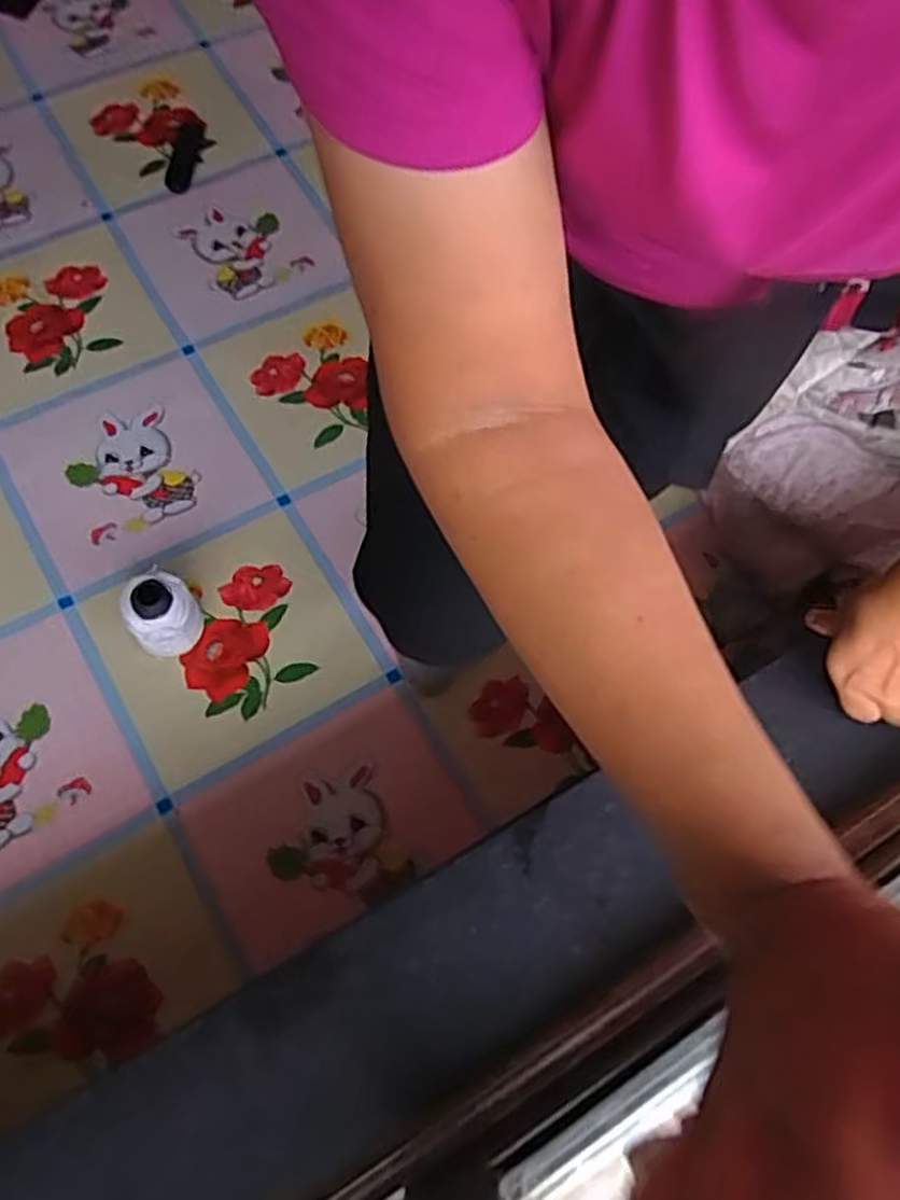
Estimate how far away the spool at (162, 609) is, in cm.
90.2
